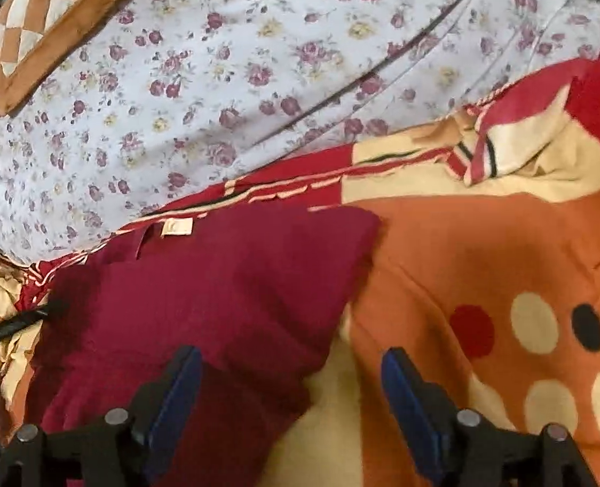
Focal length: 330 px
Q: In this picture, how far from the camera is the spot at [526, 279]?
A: ~0.164 m
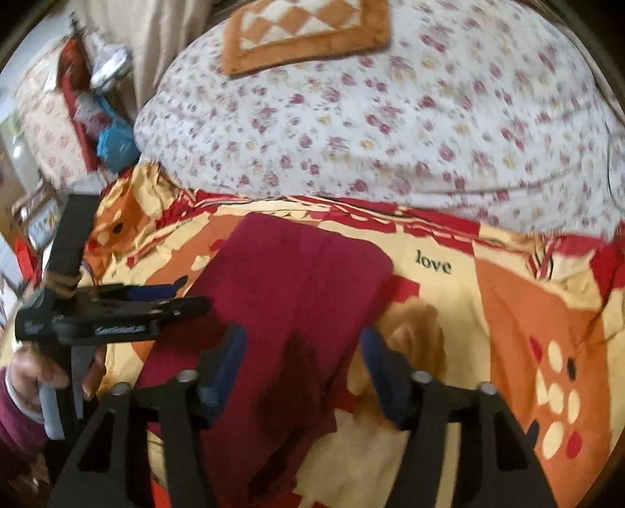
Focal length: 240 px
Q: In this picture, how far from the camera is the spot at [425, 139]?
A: ~0.324 m
